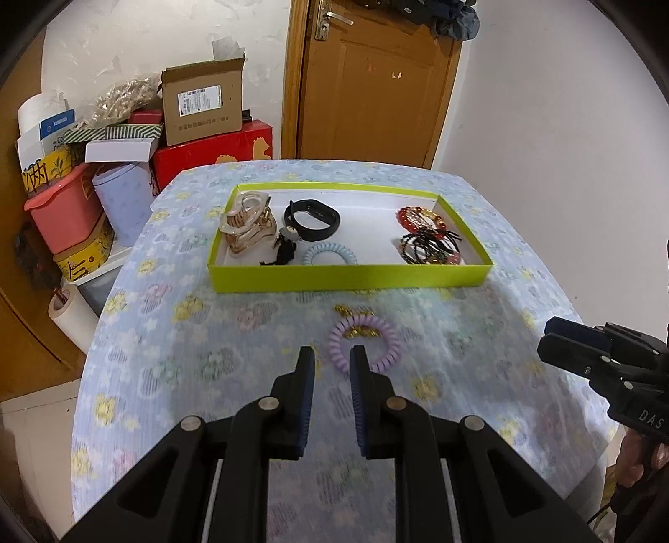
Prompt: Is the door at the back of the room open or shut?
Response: Shut

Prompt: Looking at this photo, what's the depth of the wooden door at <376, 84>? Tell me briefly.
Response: It's about 83.1 centimeters away.

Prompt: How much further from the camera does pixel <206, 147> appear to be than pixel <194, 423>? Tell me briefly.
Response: Looks like 56.6 centimeters.

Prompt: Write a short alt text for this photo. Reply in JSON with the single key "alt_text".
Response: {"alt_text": "Black gripper jaws in front of a cloth-covered table holding a tray of small accessories, with stacked boxes and a door behind"}

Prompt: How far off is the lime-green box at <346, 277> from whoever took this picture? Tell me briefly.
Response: It's roughly 21.6 centimeters from the lens.

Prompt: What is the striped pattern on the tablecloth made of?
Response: It isn't striped; it has a floral pattern

